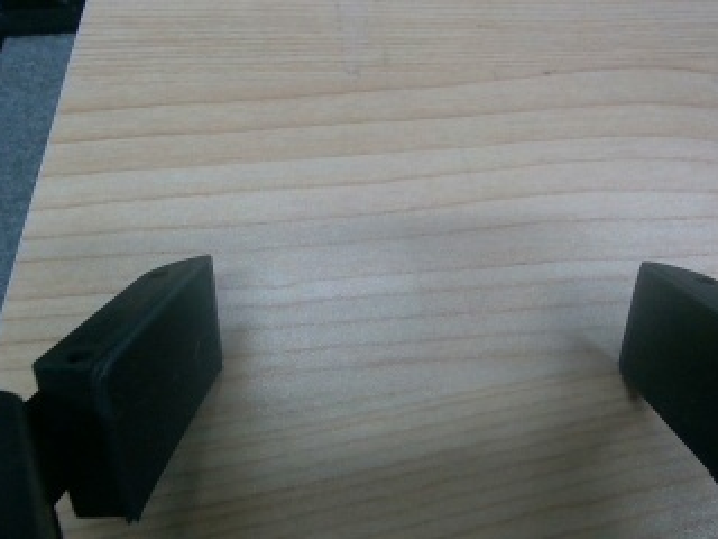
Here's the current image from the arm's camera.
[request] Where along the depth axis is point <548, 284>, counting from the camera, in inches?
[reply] about 4.4 in
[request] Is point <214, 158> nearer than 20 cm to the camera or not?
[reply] yes
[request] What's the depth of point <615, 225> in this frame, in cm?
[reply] about 11.8 cm
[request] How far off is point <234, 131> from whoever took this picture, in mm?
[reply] about 134 mm
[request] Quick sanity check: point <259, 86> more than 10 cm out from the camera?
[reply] yes
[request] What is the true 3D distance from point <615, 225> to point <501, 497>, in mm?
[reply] about 70 mm
